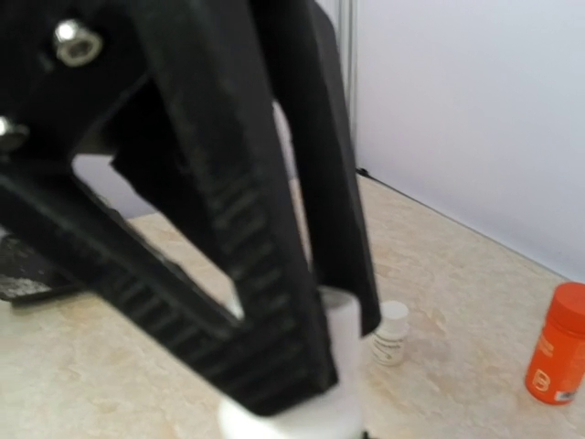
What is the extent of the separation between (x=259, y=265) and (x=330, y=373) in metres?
0.02

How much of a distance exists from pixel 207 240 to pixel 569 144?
60.8 cm

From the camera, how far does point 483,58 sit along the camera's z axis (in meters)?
0.65

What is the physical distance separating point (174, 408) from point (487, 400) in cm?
29.1

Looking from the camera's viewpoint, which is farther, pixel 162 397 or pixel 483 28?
pixel 483 28

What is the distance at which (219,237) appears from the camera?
62 millimetres

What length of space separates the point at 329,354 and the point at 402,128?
0.82 m

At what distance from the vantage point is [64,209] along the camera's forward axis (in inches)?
2.79

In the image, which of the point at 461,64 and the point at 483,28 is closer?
the point at 483,28

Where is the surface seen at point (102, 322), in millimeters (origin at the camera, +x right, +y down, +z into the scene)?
(-215, 119, 513)

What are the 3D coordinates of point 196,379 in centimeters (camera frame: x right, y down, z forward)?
(-8.9, 15.5, 43.6)

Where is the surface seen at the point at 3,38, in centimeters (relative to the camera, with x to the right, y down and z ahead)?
(-4.4, -2.8, 6.3)

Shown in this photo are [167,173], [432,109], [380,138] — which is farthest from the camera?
[380,138]

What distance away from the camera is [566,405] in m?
0.38

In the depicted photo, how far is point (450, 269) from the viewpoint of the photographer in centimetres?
60.2

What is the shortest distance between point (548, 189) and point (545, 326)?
30.1cm

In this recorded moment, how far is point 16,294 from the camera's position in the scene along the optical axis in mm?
528

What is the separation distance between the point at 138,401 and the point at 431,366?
0.29 meters

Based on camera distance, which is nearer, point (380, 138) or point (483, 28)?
point (483, 28)

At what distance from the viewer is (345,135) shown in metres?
0.10

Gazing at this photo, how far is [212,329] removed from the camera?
0.07m

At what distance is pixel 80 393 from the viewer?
0.41 meters

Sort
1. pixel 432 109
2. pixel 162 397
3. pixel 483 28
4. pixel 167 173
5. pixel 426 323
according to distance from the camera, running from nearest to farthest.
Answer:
pixel 167 173
pixel 162 397
pixel 426 323
pixel 483 28
pixel 432 109
